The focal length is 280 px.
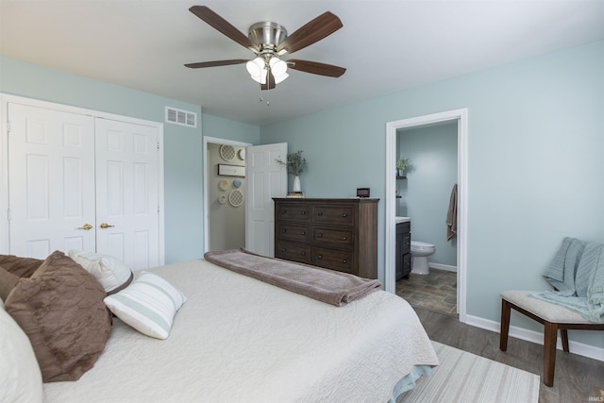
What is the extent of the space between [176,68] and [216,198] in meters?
3.00

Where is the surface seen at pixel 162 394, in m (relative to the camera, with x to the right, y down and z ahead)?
(-0.42, 0.59, 0.85)

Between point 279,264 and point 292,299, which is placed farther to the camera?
point 279,264

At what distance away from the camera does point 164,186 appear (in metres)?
3.59

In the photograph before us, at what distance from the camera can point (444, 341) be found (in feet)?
8.23

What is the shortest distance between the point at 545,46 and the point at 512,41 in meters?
0.36

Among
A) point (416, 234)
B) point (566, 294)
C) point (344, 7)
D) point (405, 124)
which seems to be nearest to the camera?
point (344, 7)

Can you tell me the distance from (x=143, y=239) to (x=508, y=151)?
4016mm

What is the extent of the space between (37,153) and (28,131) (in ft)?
0.67

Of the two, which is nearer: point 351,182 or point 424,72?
point 424,72

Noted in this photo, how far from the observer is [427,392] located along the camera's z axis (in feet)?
5.95

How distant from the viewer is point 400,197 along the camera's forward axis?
5.15m

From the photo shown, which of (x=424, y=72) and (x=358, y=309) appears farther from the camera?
(x=424, y=72)

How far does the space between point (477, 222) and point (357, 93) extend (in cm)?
193

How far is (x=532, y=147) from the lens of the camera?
248cm

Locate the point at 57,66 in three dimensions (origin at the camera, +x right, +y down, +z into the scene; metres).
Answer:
(-2.36, -1.30, 2.70)

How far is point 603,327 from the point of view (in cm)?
184

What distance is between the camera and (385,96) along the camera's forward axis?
11.1 ft

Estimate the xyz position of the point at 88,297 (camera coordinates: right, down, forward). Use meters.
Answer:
(-0.86, 0.39, 1.13)

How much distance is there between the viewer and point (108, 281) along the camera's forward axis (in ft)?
4.62

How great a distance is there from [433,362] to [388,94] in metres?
2.83

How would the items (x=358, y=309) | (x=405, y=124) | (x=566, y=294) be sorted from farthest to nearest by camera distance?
1. (x=405, y=124)
2. (x=566, y=294)
3. (x=358, y=309)

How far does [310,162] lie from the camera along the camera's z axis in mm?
4188
